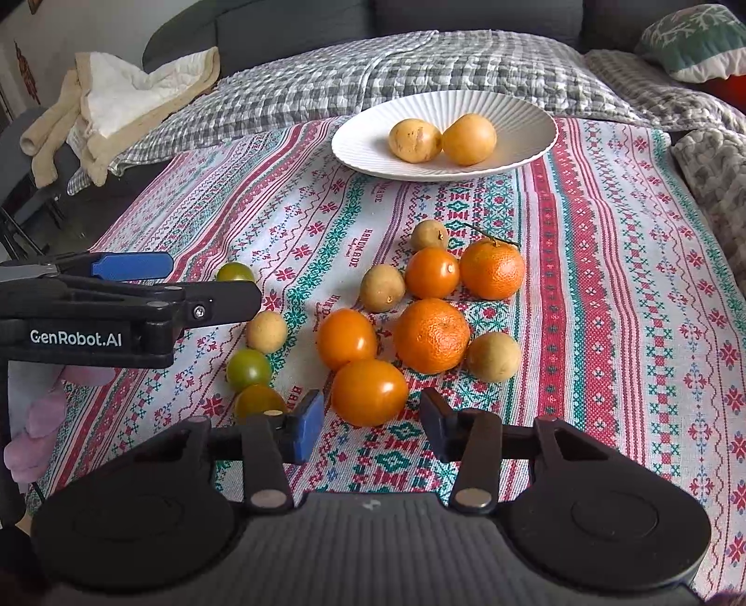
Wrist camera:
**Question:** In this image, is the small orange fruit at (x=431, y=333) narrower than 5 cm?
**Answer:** Yes.

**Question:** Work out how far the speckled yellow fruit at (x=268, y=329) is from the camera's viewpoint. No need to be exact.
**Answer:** 20 cm.

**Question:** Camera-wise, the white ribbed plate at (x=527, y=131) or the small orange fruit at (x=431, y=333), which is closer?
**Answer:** The small orange fruit.

